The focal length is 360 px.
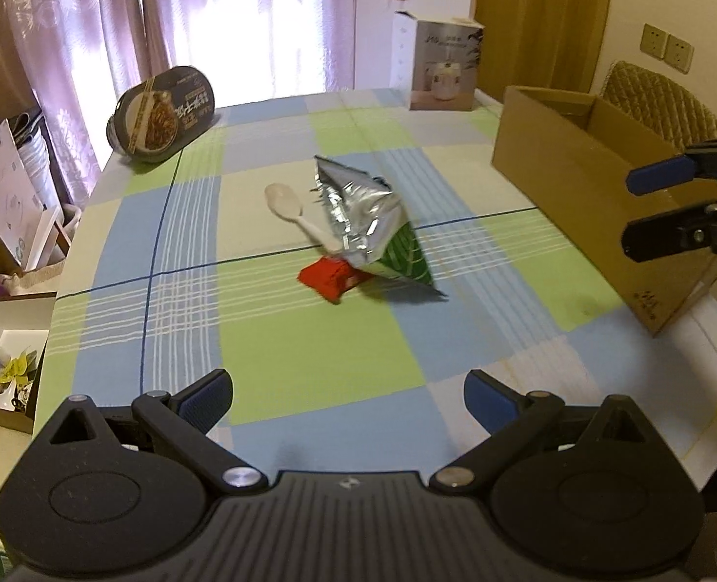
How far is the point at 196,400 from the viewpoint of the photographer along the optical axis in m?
0.105

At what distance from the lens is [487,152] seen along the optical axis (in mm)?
518

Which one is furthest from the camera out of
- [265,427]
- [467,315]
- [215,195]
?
[215,195]

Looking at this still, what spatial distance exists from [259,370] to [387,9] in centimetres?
119.5

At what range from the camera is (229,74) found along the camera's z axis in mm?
1213

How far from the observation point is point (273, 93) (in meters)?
1.346

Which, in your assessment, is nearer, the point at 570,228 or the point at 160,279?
the point at 160,279

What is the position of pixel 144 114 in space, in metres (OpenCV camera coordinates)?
(-0.308, -0.255, 0.416)

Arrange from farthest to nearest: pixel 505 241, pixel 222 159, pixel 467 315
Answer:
1. pixel 222 159
2. pixel 505 241
3. pixel 467 315

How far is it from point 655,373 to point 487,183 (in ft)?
1.050

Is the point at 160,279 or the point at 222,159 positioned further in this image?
the point at 222,159

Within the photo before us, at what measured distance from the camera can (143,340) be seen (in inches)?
10.94

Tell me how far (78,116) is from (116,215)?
1.224m

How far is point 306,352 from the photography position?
0.281m

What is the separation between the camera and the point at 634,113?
0.673 metres

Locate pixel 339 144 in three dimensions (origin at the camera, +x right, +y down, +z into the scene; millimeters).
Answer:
(-27, -215, 505)

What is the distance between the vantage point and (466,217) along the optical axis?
403 mm

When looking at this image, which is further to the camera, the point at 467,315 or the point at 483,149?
the point at 483,149

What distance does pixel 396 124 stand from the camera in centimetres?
56.1

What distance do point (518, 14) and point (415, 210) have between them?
67.8 cm

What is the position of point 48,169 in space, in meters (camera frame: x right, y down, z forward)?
(-1.228, -0.477, 0.989)

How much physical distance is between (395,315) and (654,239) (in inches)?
8.53

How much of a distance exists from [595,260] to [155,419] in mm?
427
